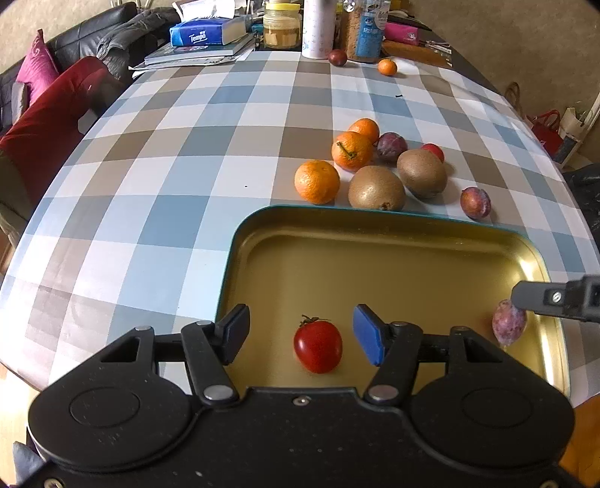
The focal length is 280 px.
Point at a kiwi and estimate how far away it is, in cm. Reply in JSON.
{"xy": [375, 189], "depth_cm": 22.8}
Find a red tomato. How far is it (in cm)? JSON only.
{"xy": [317, 339], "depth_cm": 17.5}
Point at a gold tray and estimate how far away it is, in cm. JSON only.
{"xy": [432, 273], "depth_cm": 23.6}
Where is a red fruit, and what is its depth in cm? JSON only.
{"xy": [476, 204], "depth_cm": 25.4}
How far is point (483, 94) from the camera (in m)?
0.486
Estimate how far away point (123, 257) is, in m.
0.233
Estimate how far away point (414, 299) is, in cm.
22.3
